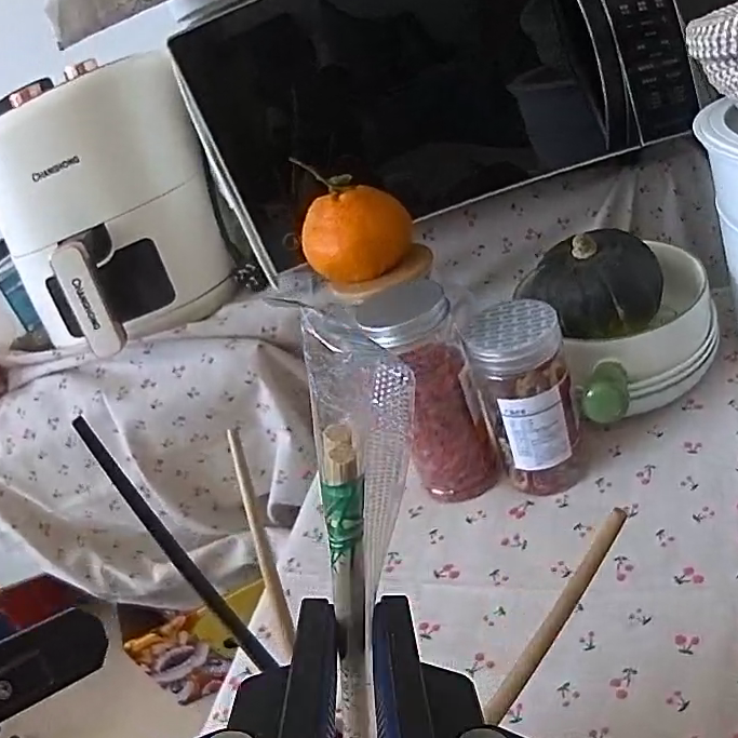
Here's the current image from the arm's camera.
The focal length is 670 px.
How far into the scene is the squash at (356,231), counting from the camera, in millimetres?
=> 456
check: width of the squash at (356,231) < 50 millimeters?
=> No
